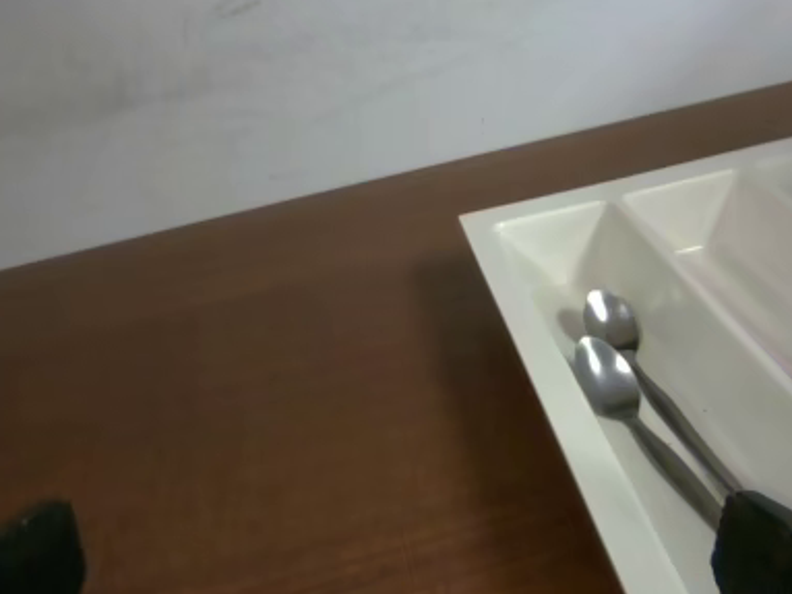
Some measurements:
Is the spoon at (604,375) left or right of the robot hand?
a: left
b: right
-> b: right
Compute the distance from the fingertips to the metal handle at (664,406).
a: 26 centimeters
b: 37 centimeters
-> a: 26 centimeters
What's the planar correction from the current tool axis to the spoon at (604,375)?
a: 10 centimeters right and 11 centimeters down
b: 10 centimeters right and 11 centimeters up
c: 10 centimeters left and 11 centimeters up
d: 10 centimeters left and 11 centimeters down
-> a: 10 centimeters right and 11 centimeters down
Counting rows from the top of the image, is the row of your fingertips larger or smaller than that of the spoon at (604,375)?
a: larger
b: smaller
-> a: larger
